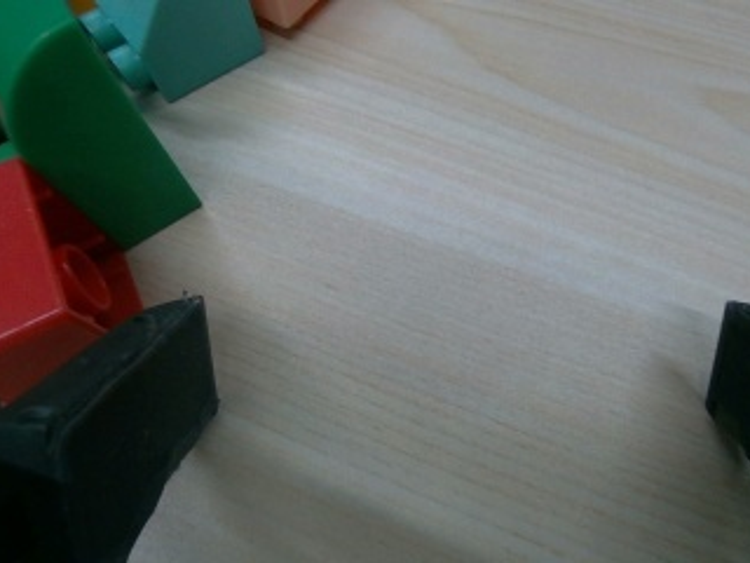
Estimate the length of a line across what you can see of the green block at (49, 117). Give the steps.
Physical span ≈ 2.0 cm
Edges: (8, 145), (116, 74)
Apparent span = √((116 − 8)² + (145 − 74)²) = 129 px
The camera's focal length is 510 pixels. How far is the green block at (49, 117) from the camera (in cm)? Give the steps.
Depth = focal length × physical span / apparent span = 510 × 2.0 / 129 = 7.9 cm
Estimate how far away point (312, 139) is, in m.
0.123
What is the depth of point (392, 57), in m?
0.134
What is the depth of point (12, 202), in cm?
7.8
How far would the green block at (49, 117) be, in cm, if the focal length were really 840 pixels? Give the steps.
Depth = focal length × physical span / apparent span = 840 × 2.0 / 129 = 13.0 cm
